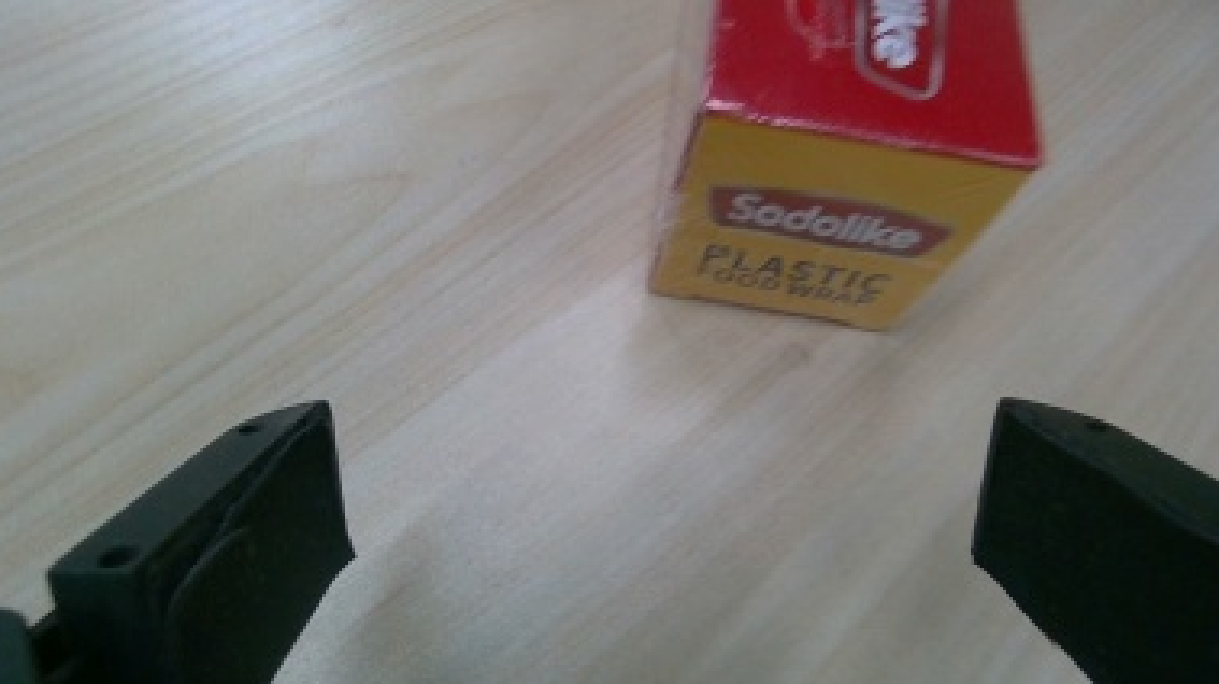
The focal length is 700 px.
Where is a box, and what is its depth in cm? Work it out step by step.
Position in the image: (852, 130)
Endpoints: (682, 162), (1040, 162)
Span in pixels = 1040 − 682 = 358 px
Actual span ≈ 5.5 cm
Depth = focal length × actual span / span in pixels = 700 × 5.5 / 358 = 10.8 cm
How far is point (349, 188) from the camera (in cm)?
15.6
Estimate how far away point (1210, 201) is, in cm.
17.1
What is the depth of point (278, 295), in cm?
14.4
